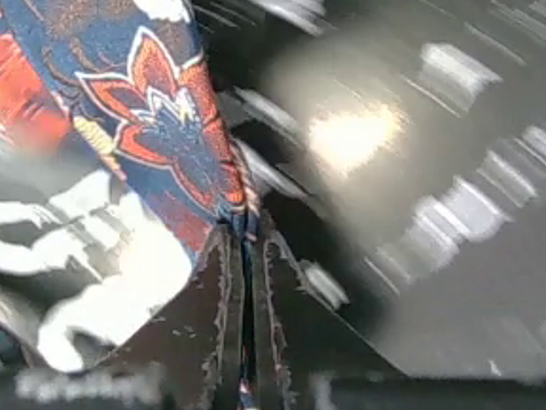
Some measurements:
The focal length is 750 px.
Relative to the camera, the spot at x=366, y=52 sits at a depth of 7.2 inches.
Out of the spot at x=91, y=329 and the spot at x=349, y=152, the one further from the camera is the spot at x=91, y=329.
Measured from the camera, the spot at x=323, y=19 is 7.0 inches away.
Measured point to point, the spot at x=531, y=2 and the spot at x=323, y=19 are 2.0 inches apart.
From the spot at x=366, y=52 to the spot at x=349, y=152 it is 1.1 inches.
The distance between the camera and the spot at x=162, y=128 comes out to 6.4 inches.
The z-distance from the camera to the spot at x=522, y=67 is 7.2 inches.
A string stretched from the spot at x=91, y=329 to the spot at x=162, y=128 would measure 3.6 inches.
